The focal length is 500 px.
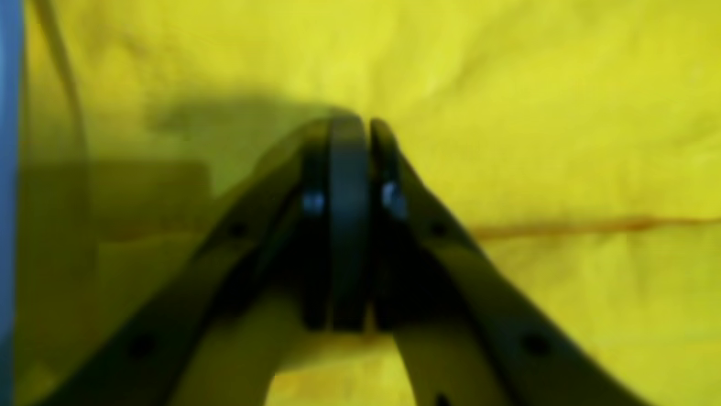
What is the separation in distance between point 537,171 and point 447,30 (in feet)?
0.145

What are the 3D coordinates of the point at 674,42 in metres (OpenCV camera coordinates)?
(0.080, -0.041, 0.127)

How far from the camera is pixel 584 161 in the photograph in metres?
0.133

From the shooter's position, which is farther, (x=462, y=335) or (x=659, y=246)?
(x=659, y=246)

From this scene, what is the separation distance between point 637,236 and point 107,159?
0.461 ft

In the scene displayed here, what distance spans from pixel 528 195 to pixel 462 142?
0.076 feet

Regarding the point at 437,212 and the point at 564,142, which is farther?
the point at 564,142

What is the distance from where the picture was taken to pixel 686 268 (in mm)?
137

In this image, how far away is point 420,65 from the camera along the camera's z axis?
0.409 feet

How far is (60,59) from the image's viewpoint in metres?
0.113

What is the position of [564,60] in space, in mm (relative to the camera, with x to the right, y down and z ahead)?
(52, -36, 127)

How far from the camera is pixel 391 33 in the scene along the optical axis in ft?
0.401

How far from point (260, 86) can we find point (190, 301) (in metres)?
0.067

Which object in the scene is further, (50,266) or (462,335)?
(50,266)

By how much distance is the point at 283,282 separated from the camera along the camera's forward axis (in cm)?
9.3

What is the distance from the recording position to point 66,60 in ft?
0.373

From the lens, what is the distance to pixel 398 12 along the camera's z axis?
0.396ft

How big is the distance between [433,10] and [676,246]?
91 mm

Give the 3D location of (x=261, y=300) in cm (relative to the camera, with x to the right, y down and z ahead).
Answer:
(-1.7, 1.7, 8.6)

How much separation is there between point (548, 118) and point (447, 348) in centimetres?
7.7

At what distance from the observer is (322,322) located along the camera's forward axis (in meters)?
0.111
